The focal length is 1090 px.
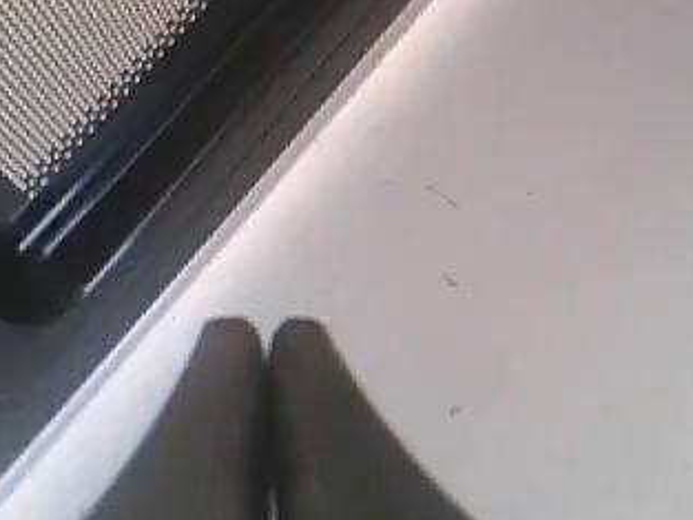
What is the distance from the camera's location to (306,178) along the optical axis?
32.4cm

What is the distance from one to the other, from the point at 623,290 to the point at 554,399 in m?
0.036

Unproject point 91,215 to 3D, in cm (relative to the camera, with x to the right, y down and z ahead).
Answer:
(-6.6, -1.1, 27.7)

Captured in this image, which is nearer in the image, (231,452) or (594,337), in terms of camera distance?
(231,452)

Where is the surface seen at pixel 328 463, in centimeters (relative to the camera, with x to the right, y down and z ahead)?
(-0.2, 1.6, 9.1)

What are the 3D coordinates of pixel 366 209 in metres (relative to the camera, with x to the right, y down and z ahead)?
(0.006, -0.015, 0.319)

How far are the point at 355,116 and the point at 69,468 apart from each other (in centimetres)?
13.1

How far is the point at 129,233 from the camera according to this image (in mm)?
291

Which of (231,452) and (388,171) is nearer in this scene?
(231,452)

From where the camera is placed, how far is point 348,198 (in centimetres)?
32.1

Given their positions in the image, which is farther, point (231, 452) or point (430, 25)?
point (430, 25)

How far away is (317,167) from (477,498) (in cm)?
10.2

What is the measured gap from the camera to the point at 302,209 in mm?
322

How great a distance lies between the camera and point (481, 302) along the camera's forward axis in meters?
0.309

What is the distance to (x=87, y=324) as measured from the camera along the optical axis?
0.295 metres

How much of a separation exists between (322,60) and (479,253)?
0.073 meters

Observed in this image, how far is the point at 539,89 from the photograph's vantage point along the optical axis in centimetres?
32.9

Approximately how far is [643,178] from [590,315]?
44 millimetres

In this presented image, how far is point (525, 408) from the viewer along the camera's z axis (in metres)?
0.299

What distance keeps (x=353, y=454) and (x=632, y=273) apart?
0.230m

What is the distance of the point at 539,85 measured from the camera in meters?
0.329
